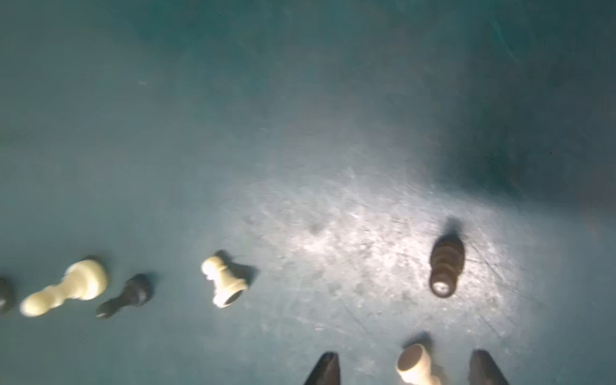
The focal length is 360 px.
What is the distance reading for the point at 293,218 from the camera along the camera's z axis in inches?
7.37

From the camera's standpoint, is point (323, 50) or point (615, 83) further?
point (323, 50)

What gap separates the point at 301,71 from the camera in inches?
6.60

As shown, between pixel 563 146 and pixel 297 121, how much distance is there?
11.8 centimetres

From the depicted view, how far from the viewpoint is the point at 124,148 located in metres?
0.220

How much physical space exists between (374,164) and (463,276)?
64 millimetres

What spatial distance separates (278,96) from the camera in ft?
0.575

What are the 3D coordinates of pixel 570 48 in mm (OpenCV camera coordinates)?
(101, -52, 118)

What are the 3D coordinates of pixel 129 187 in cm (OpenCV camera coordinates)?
(-9.3, -0.3, 22.6)

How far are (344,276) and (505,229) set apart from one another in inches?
3.19

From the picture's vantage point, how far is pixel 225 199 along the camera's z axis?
0.202 metres

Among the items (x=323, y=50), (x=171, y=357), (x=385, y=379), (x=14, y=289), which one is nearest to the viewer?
(x=323, y=50)

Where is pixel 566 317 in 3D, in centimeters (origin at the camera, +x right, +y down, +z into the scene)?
(11.5, 5.3, 14.1)

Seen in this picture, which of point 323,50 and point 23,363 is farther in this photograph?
point 23,363

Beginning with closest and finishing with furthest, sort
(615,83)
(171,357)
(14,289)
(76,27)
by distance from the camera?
1. (615,83)
2. (76,27)
3. (171,357)
4. (14,289)

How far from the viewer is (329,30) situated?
0.158 metres

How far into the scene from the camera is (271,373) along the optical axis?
217 mm

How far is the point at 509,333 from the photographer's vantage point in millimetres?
154

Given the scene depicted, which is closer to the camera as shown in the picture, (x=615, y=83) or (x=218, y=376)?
(x=615, y=83)

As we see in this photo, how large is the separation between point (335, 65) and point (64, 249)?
7.87 inches

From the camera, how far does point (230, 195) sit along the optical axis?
0.200 m

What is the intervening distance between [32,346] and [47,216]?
94mm
